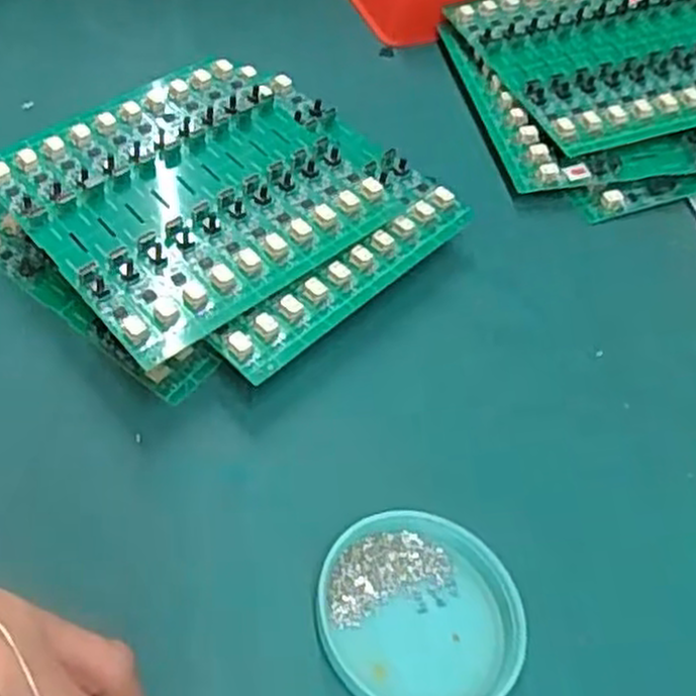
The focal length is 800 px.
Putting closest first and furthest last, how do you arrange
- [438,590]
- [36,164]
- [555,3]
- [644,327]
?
[438,590]
[36,164]
[644,327]
[555,3]

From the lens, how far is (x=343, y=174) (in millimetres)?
364

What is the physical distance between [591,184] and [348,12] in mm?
189

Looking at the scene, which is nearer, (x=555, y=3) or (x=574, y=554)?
(x=574, y=554)

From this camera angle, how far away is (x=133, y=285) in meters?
0.307

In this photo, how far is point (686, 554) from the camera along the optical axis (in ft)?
1.059

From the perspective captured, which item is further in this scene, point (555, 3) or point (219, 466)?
point (555, 3)

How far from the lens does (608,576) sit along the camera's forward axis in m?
0.311

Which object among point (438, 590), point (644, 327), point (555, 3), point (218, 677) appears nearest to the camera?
point (218, 677)

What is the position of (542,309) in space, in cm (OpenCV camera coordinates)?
(8.3, -1.9, 38.1)

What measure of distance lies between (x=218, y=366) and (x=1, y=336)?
0.307 ft

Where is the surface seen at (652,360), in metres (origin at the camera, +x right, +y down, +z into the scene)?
(0.124, 0.003, 0.373)

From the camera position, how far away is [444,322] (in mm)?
365

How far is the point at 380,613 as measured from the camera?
0.286 m

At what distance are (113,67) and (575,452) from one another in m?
0.307

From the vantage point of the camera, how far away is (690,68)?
45.0 cm

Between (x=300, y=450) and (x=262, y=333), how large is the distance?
4.7cm

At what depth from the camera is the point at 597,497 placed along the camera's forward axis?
32.8cm

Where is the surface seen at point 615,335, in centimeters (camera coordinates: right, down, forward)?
(11.1, -0.7, 37.6)

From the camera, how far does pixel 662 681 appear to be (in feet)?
0.970

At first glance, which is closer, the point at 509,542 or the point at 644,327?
the point at 509,542

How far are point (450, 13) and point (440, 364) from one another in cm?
23.8

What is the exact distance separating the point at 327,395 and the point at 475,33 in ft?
0.820
